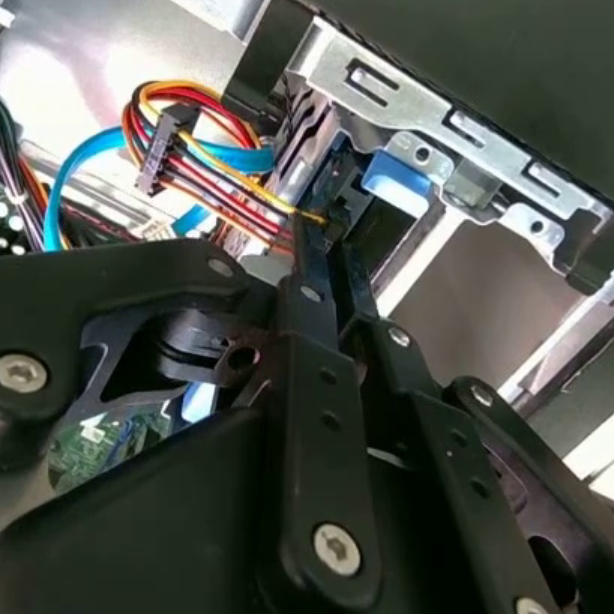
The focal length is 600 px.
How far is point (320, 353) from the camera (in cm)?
9.7
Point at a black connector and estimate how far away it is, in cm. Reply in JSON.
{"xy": [180, 116], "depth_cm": 15.1}
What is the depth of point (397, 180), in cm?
14.3
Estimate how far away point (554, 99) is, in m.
0.12
